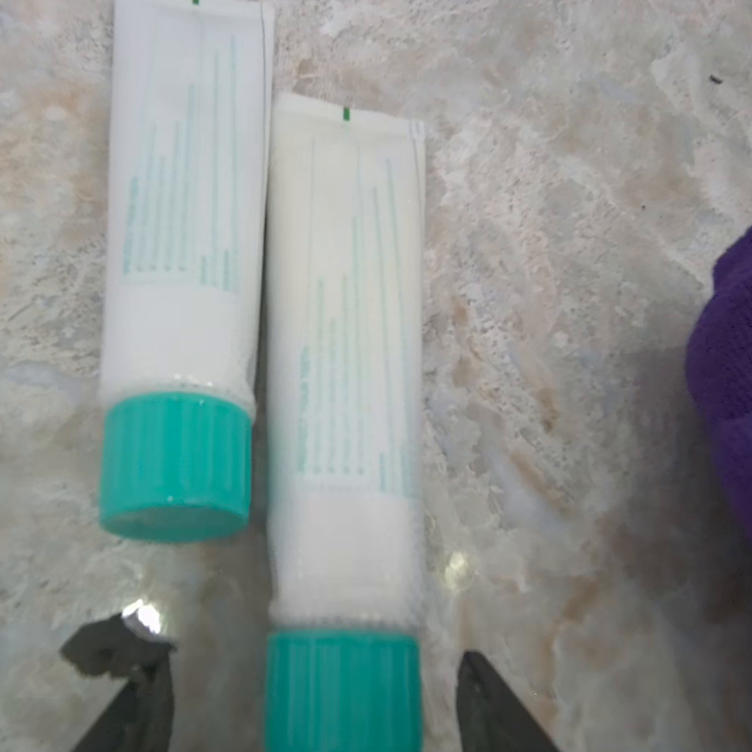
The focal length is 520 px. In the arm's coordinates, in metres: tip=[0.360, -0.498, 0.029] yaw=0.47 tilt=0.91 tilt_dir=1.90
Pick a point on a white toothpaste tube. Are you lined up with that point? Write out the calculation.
White toothpaste tube: at (339, 405)
Going straight down, the gripper lands at: (321, 665)
Error right in the picture ~ 0.003 m
Error up in the picture ~ 0.046 m
Picture right, in the arm's axes = (cos(yaw), sin(yaw)) = (cos(0.47), sin(0.47)) = (0.892, 0.453)
Picture up, in the arm's axes = (-sin(yaw), cos(yaw)) = (-0.453, 0.892)
Move = error right * picture right + error up * picture up = 0.003 * (0.892, 0.453) + 0.046 * (-0.453, 0.892) = (-0.018, 0.042) m
Target = tip + move = (0.360, -0.498) + (-0.018, 0.042) = (0.342, -0.456) m
Length of the move = sqrt((-0.018)**2 + 0.042**2) = 0.046 m
Lined up (within 0.02 m)? 0.046 >= 0.02, so no
